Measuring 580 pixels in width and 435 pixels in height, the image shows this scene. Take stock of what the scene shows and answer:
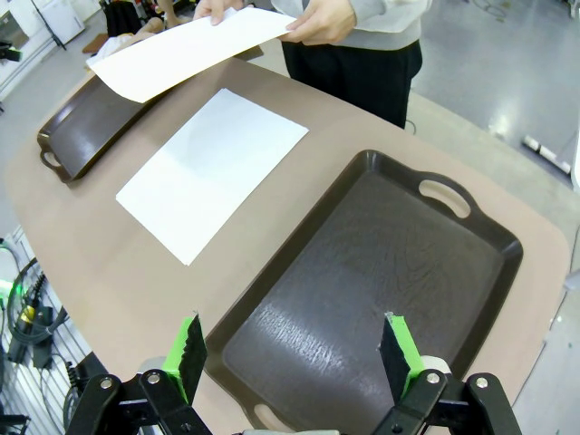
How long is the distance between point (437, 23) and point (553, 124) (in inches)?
46.18

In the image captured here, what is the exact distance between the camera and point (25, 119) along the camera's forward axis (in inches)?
86.58

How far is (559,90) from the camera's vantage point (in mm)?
1658

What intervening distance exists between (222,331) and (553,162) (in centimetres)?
197.0

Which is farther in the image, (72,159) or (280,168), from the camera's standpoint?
(72,159)

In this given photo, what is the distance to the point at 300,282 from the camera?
426mm

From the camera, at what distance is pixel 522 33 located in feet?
6.380

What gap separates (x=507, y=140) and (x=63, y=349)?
83.40 inches

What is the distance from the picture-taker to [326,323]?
0.399 m

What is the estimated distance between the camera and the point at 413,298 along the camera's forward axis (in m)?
0.396

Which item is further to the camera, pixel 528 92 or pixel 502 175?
pixel 528 92

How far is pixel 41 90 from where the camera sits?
2362 mm

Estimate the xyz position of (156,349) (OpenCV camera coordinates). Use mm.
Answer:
(-192, 175, 414)

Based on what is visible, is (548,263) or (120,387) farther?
(548,263)

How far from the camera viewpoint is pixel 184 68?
0.360 m

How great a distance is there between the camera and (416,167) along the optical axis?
0.480 metres

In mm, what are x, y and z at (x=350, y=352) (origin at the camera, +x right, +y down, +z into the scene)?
(73, 157, 380)

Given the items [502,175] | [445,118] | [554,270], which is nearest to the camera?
[554,270]

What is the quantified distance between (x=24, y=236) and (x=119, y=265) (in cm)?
50.0

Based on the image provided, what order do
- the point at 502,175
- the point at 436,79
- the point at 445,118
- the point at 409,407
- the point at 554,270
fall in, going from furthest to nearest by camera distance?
the point at 436,79 > the point at 445,118 > the point at 502,175 > the point at 554,270 > the point at 409,407

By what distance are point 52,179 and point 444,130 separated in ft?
5.728

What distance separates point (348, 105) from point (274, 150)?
160 millimetres

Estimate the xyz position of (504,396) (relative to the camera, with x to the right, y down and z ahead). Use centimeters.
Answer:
(6.3, 5.0, 7.2)
